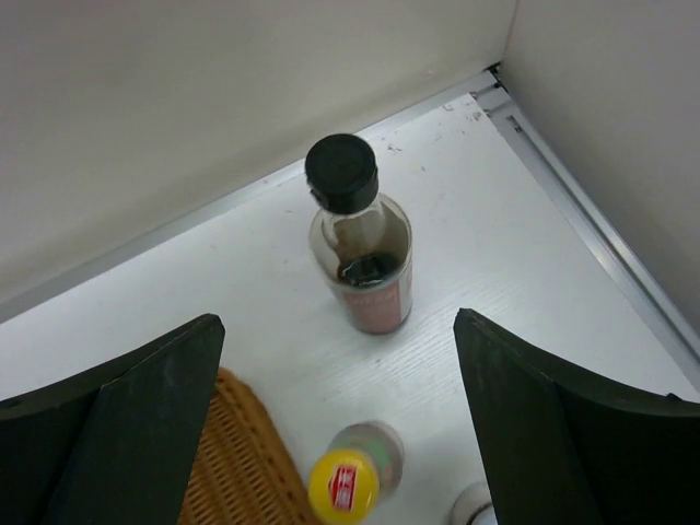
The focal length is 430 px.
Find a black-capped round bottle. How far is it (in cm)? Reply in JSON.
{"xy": [361, 241], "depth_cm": 22.7}
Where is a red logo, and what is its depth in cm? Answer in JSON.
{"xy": [341, 486], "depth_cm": 19.6}
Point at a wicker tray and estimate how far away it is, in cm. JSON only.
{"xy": [244, 478], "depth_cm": 37.0}
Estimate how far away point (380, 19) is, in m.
0.382
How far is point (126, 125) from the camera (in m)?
0.358
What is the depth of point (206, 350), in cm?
13.3
